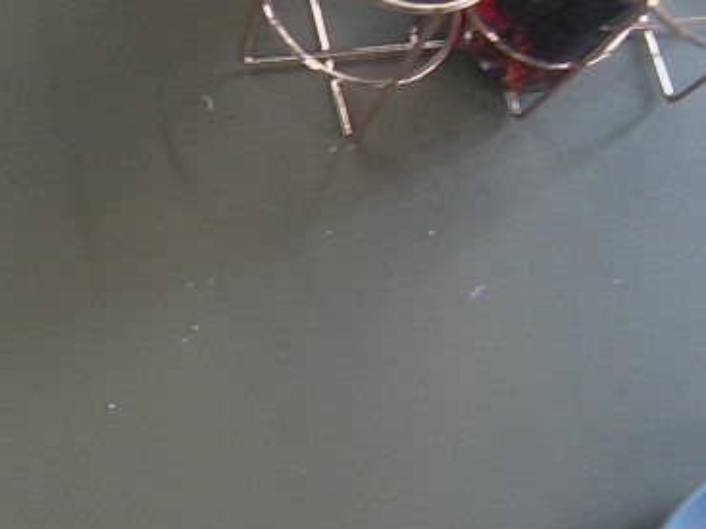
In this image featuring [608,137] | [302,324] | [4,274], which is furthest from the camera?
[608,137]

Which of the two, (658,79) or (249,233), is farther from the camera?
(658,79)

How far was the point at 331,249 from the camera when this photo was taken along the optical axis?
15.93 inches

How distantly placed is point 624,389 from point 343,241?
5.91 inches

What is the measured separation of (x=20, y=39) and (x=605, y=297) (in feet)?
0.962

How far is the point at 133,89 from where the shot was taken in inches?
15.72

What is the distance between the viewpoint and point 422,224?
0.421 metres

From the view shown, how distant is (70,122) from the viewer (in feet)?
1.269

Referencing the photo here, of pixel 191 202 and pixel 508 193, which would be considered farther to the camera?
pixel 508 193

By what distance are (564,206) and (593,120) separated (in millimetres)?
51

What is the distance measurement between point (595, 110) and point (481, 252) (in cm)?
10.2

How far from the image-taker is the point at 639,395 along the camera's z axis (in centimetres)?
42.9

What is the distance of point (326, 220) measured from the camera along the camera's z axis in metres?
0.408

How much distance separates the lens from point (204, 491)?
14.15 inches

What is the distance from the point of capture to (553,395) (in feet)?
1.365

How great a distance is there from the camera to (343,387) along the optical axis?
0.388 meters

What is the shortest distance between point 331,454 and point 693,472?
176mm

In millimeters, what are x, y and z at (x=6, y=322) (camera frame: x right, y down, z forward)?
(-141, 23, 356)

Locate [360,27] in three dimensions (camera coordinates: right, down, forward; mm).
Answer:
(3, -113, 440)

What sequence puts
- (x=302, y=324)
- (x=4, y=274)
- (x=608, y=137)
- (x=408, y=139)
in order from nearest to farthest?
(x=4, y=274), (x=302, y=324), (x=408, y=139), (x=608, y=137)

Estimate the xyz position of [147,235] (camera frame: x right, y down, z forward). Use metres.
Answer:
(-0.089, -0.013, 0.383)

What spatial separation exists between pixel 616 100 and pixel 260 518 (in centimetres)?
27.6

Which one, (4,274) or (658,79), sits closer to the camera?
(4,274)
